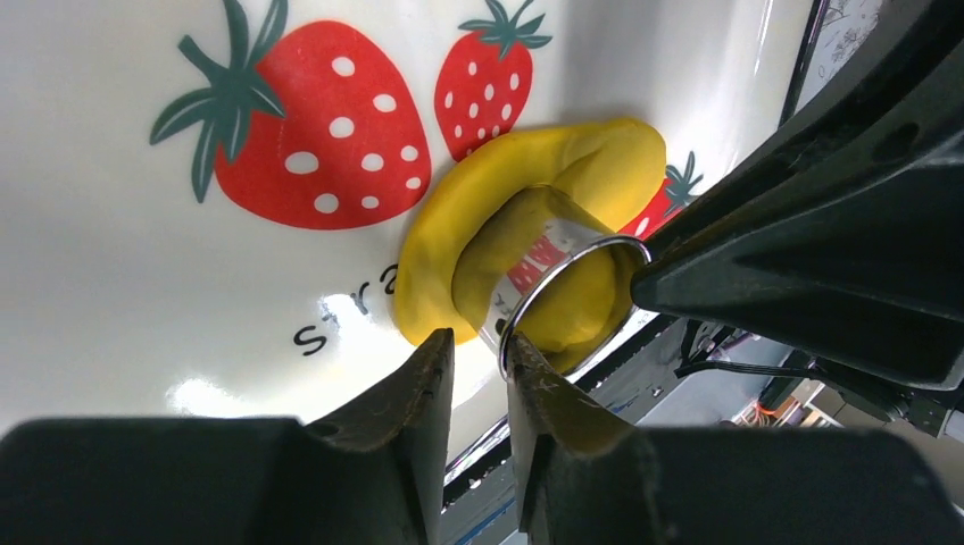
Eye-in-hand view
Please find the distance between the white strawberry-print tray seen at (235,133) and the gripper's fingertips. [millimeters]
85 mm
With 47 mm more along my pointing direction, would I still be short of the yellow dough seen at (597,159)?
yes
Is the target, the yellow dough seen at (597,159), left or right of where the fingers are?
right
